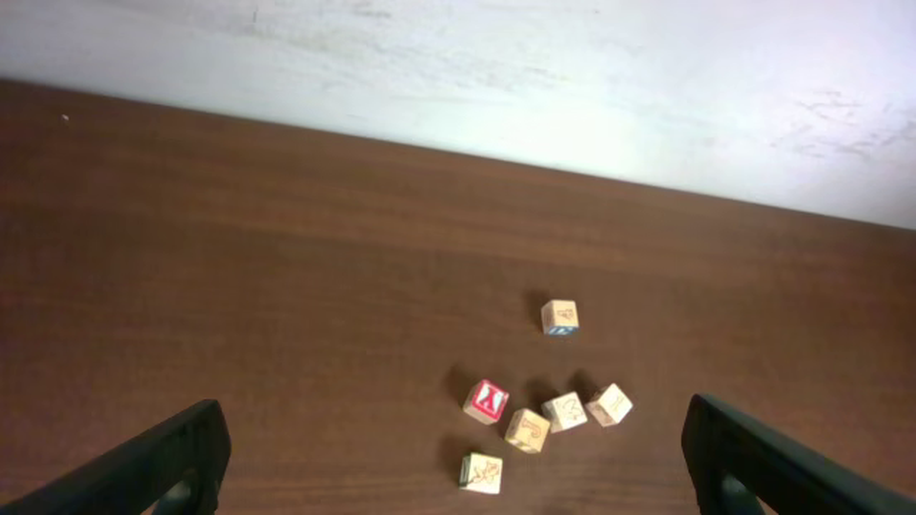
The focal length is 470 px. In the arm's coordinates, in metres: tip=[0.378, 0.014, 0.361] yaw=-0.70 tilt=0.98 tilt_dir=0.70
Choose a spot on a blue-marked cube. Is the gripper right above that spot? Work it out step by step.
Blue-marked cube: pixel (558, 312)
Where the gripper would land: (354, 489)
Gap right in the picture ≈ 0.200 m
Gap up in the picture ≈ 0.179 m
Picture right, in the arm's axes = (cos(yaw), sin(yaw)) = (cos(-0.70), sin(-0.70)) = (0.765, -0.644)
Picture up, in the arm's axes = (-sin(yaw), cos(yaw)) = (0.644, 0.765)
Move = gap right × picture right + gap up × picture up = 0.200 × (0.765, -0.644) + 0.179 × (0.644, 0.765) = (0.268, 0.008) m
Target = tip + move = (0.378, 0.014) + (0.268, 0.008) = (0.646, 0.022) m
Distance to move = √(0.268² + 0.008²) = 0.268 m
Lined up (within 0.02 m)? 0.268 ≥ 0.02, so no
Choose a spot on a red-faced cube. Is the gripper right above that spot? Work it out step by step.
Red-faced cube: pixel (488, 399)
Where the gripper would land: (354, 489)
Gap right in the picture ≈ 0.117 m
Gap up in the picture ≈ 0.079 m
Picture right, in the arm's axes = (cos(yaw), sin(yaw)) = (cos(-0.70), sin(-0.70)) = (0.765, -0.644)
Picture up, in the arm's axes = (-sin(yaw), cos(yaw)) = (0.644, 0.765)
Move = gap right × picture right + gap up × picture up = 0.117 × (0.765, -0.644) + 0.079 × (0.644, 0.765) = (0.140, -0.015) m
Target = tip + move = (0.378, 0.014) + (0.140, -0.015) = (0.518, -0.001) m
Distance to move = √(0.140² + (-0.015)²) = 0.141 m
Lined up (within 0.02 m)? 0.141 ≥ 0.02, so no
